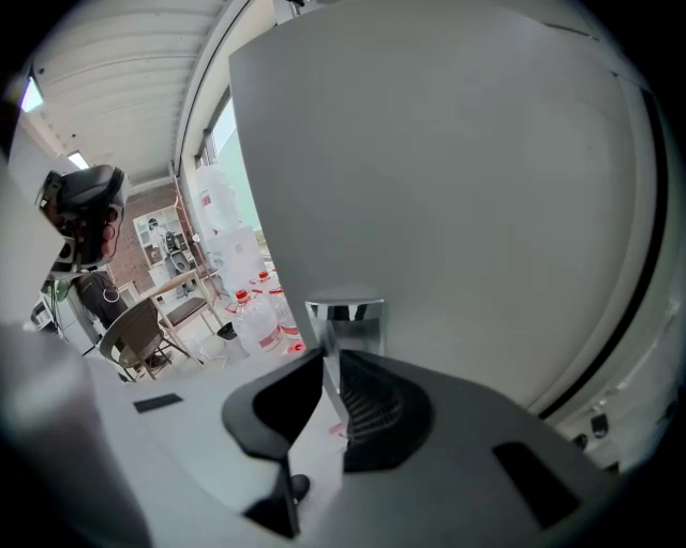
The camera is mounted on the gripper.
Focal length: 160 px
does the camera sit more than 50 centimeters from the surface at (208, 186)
Yes.
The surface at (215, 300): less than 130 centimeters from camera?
No.
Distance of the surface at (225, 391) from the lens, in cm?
76.5 centimeters or so.
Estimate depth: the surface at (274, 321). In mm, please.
958 millimeters, roughly.
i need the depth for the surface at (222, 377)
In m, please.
Roughly 0.868 meters.
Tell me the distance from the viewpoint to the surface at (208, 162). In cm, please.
Looks like 205.5 centimeters.
